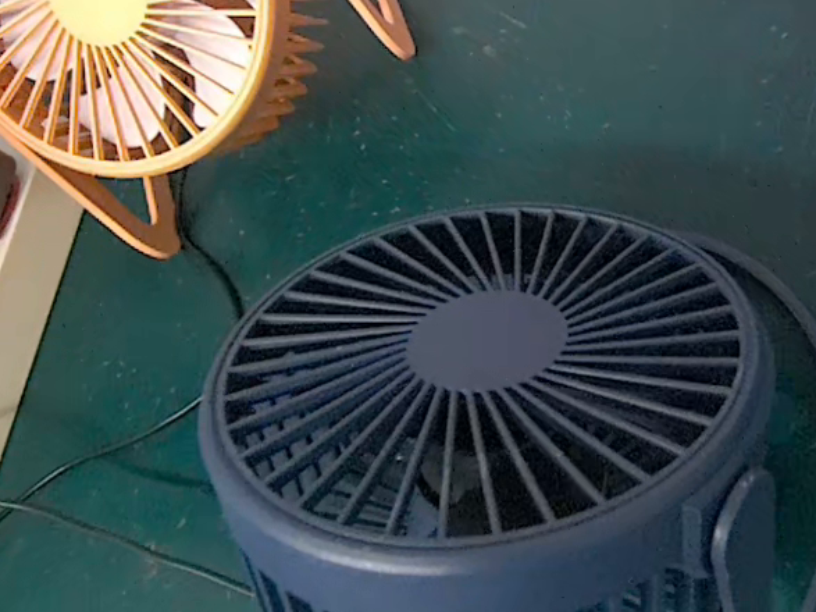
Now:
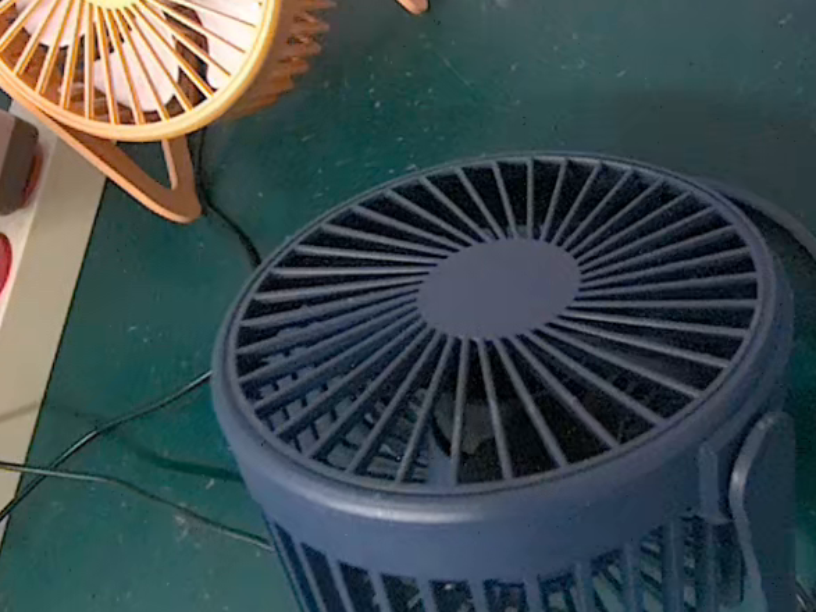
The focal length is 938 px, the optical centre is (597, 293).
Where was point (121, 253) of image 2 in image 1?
[97, 288]
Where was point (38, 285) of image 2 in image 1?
[9, 317]
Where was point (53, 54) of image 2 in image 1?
[39, 89]
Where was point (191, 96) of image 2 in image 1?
[176, 134]
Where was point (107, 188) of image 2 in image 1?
[84, 221]
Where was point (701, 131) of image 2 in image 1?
[683, 185]
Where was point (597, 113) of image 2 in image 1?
[580, 164]
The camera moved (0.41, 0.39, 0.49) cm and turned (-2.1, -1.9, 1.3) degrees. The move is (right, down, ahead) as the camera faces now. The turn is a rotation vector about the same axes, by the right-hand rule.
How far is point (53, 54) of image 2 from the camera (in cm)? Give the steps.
Same point in image 1: (39, 89)
Lens distortion: small, but non-square pixels can throw off triangulation
Depth ≈ 35.6 cm
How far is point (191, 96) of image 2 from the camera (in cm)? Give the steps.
Same point in image 1: (176, 134)
Lens distortion: small, but non-square pixels can throw off triangulation
Depth ≈ 36.7 cm
